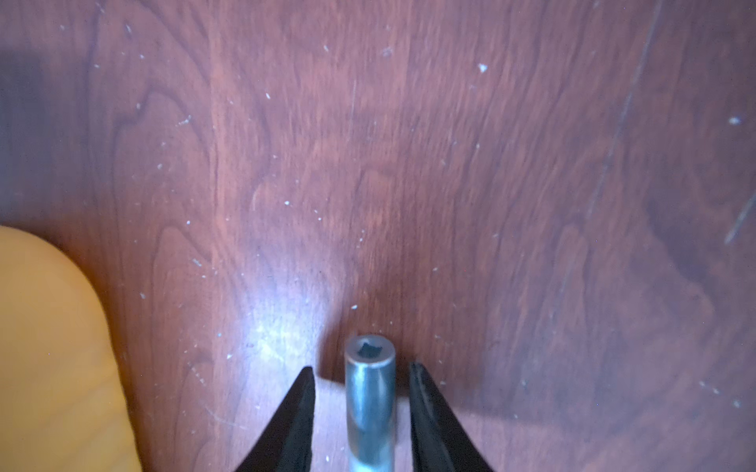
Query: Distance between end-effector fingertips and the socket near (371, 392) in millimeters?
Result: Roughly 13 mm
